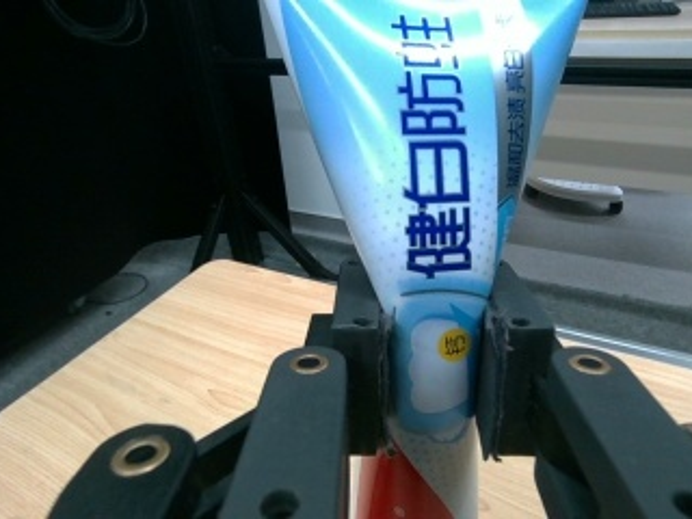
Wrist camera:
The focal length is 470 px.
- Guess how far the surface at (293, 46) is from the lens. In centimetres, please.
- I'd estimate 8.1 centimetres.
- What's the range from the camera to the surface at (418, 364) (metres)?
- About 0.084 metres from the camera.
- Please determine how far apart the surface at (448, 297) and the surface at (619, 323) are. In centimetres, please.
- Somewhere around 144.9 centimetres.
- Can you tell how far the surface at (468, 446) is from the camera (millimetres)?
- Approximately 90 millimetres.
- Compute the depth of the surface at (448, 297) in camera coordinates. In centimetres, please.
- I'd estimate 8.1 centimetres.
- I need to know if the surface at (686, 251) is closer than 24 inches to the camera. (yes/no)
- No.
